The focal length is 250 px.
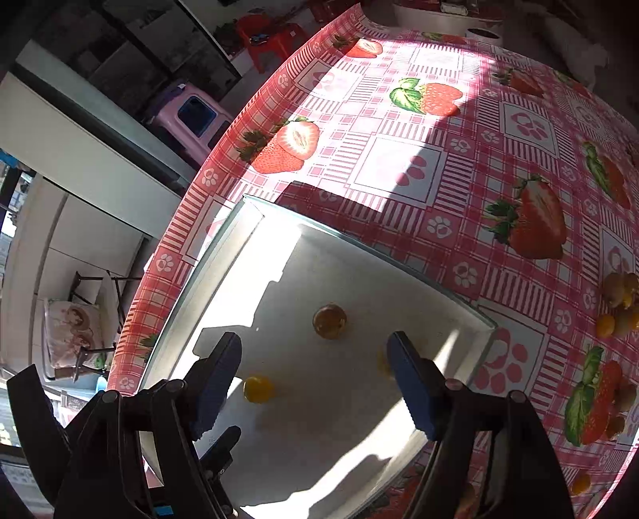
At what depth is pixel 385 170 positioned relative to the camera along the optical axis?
0.20 m

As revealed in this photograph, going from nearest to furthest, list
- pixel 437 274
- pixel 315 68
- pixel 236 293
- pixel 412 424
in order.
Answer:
pixel 412 424
pixel 437 274
pixel 236 293
pixel 315 68

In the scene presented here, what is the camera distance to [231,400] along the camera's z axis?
0.18 metres

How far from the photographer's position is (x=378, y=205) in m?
0.19

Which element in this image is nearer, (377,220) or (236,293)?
(377,220)

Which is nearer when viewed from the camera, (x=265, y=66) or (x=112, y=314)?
(x=112, y=314)

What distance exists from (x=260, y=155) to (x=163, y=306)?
0.19 metres

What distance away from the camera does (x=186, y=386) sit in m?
0.07

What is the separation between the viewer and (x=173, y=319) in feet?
0.62

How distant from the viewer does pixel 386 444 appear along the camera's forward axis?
0.435 feet

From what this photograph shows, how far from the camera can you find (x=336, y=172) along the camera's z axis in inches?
8.36

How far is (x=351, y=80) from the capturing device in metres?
0.25

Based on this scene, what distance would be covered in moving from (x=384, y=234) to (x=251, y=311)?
123 millimetres

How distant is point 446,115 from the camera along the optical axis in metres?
0.19

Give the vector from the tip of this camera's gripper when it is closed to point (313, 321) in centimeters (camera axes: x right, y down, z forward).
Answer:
(-0.1, -0.3, 3.5)

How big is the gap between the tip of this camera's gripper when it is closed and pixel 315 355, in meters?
0.04

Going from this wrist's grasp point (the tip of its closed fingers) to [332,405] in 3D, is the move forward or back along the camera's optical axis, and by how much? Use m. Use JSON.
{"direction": "forward", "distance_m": 0.024}

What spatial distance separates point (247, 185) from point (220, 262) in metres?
0.09

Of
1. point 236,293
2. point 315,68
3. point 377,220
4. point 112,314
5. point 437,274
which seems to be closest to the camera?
point 437,274

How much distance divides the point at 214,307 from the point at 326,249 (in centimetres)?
11.5

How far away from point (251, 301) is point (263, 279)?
0.068 ft

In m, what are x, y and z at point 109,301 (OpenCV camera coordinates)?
(-0.989, 0.139, 0.882)

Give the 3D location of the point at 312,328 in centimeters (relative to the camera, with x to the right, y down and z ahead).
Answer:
(0.0, 4.1, 17.5)

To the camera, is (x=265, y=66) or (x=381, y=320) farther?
(x=265, y=66)

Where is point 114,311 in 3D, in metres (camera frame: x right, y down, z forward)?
(-0.944, 0.183, 0.872)

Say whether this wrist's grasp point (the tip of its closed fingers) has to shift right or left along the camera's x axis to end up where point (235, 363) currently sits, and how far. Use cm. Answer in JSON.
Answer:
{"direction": "left", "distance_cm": 3.6}

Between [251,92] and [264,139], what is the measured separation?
1.63 m
